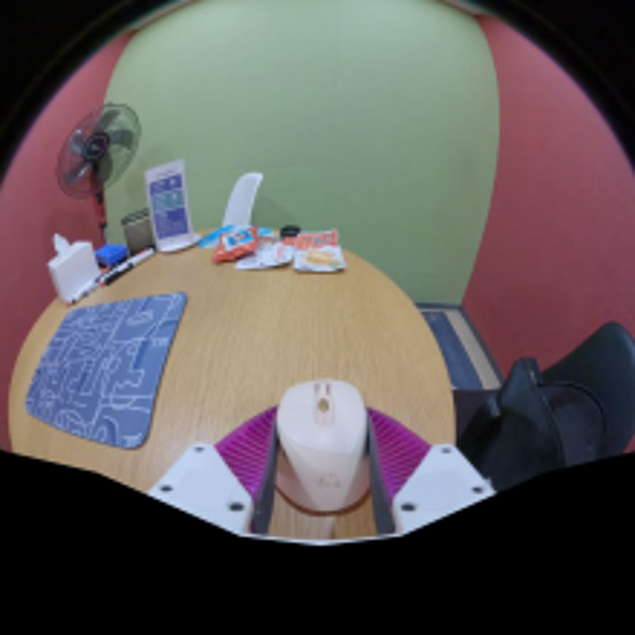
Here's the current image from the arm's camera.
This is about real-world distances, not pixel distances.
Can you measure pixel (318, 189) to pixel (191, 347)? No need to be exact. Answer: 43 inches
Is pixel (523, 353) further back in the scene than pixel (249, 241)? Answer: Yes
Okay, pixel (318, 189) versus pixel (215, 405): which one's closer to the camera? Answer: Pixel (215, 405)
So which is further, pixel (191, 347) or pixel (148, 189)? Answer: Pixel (148, 189)
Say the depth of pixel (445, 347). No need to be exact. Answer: 52 inches
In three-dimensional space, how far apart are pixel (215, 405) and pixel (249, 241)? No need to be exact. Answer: 13 inches
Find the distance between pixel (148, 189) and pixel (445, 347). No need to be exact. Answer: 60 inches
